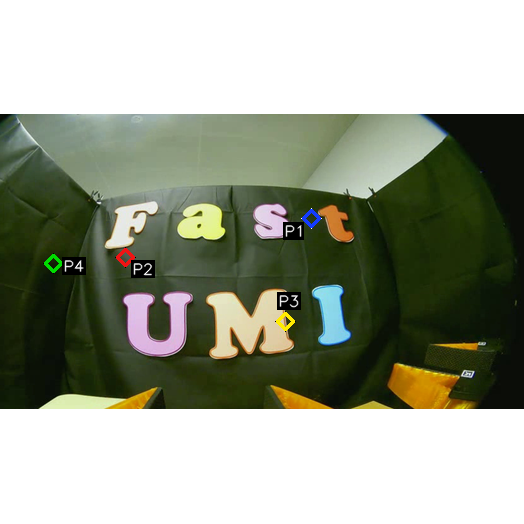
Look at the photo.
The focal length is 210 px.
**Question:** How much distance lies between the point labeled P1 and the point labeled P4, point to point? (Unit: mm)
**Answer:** 1243mm

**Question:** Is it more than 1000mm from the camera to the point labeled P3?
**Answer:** no

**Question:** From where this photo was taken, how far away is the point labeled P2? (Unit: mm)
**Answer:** 750mm

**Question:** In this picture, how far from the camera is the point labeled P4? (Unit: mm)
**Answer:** 493mm

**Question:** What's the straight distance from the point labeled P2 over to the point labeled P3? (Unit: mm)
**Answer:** 766mm

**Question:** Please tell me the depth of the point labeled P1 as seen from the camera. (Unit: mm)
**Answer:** 995mm

